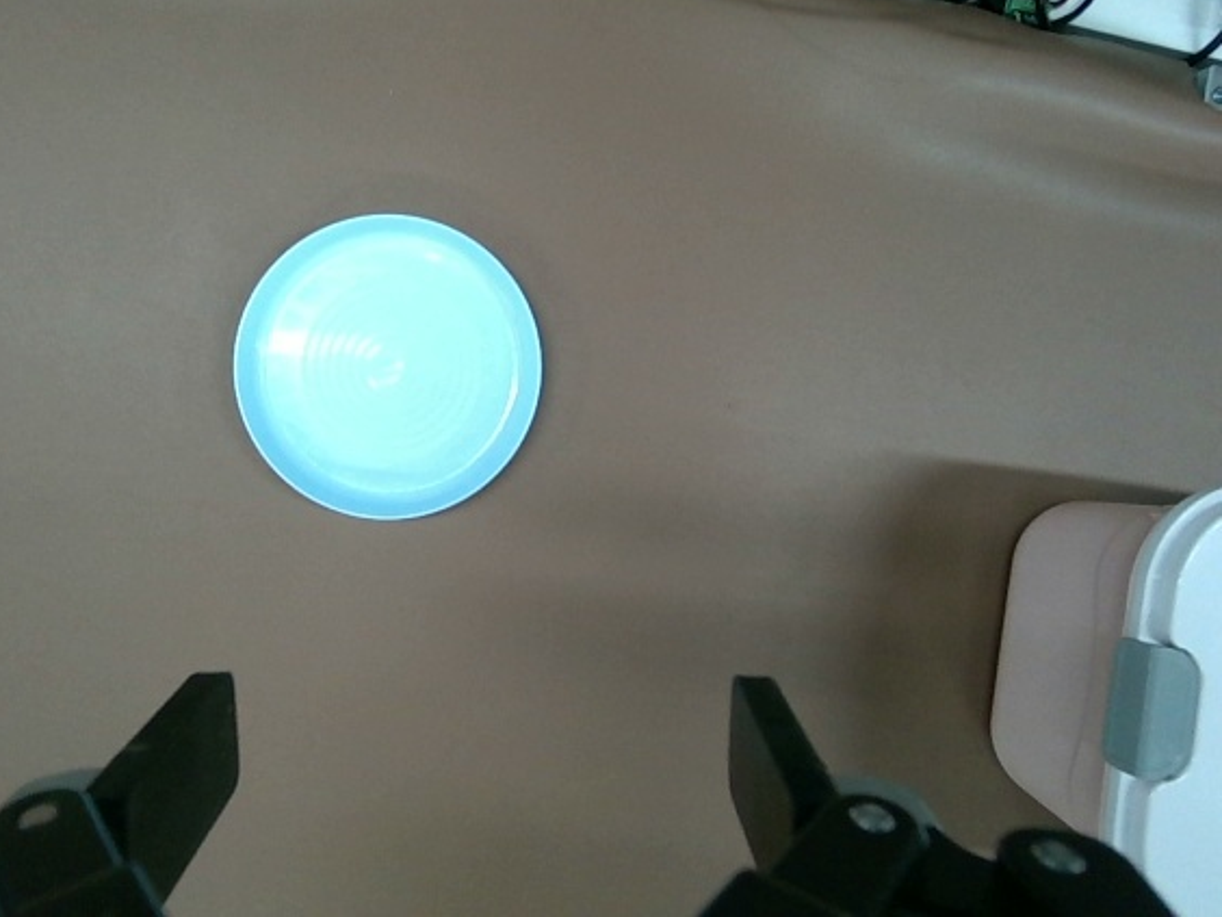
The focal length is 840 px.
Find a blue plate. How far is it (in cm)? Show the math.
Pixel: (388, 369)
Edge pixels: (235, 367), (542, 367)
Span in the image = 542 − 235 = 307 px
Real span ≈ 18.6 cm
Depth = focal length × real span / span in the image = 840 × 18.6 / 307 = 50.9 cm
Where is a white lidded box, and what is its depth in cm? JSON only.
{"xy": [1136, 681], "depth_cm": 41.1}
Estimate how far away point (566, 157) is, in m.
0.54
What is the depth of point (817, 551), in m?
0.55
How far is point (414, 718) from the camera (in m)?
0.53
